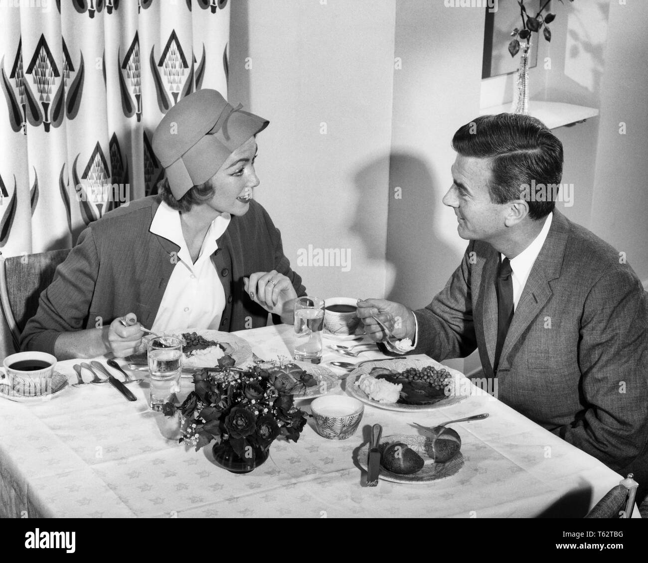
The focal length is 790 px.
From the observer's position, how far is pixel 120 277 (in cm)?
234

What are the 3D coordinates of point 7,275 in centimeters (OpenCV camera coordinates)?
(-96, -2, 239)

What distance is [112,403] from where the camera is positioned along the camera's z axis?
71.6 inches

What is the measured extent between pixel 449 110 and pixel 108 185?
1582mm

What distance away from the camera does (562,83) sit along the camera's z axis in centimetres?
448

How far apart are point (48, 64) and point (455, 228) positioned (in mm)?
1947

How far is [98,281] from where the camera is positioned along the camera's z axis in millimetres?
2312

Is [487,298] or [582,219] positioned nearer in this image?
[487,298]

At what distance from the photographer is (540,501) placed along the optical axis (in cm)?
147

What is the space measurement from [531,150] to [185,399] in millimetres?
1089

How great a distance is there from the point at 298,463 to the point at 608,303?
2.88 ft

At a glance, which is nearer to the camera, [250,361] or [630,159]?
[250,361]

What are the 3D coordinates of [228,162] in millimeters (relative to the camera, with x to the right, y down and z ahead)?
(-284, -353, 2330)

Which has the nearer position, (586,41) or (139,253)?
(139,253)

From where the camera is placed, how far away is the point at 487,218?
2.12 m

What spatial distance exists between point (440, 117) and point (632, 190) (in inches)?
71.1

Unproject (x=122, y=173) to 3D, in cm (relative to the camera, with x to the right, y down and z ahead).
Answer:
(-75, -40, 293)

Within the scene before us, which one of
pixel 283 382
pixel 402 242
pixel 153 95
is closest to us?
pixel 283 382

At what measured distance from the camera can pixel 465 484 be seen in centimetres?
152

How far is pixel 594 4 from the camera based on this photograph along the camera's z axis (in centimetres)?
425

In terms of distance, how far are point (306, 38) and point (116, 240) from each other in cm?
156

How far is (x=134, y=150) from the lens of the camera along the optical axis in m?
2.91

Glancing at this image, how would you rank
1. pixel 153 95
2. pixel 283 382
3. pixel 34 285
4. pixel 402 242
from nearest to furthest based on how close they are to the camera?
1. pixel 283 382
2. pixel 34 285
3. pixel 153 95
4. pixel 402 242
